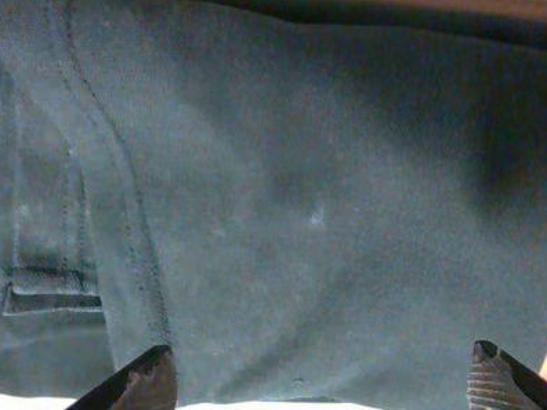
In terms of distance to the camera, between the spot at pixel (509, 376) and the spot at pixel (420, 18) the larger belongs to the spot at pixel (420, 18).
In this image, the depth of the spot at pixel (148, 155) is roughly 15.3 cm.
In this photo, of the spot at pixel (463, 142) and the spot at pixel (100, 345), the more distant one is the spot at pixel (100, 345).
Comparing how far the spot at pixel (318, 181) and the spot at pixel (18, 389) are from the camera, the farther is the spot at pixel (18, 389).
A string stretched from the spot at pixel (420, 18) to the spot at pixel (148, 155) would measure 9.7 cm.
